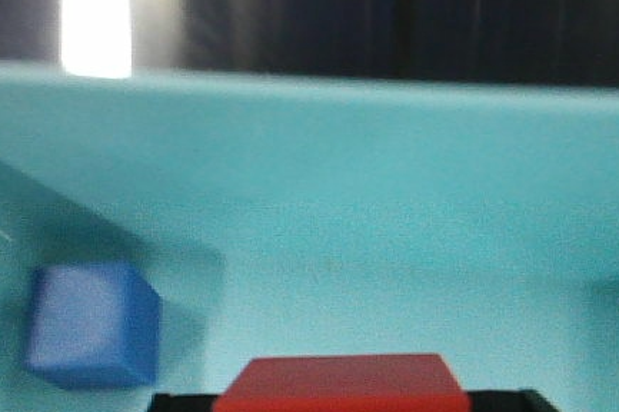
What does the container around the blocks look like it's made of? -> Probably plastic
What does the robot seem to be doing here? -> Picking or placing blocks
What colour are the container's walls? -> The container's walls are a light turquoise blue.
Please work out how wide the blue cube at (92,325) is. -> ~4.2 cm
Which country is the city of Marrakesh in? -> Morocco
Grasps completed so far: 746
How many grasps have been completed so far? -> So far, 746 grasps have been completed.
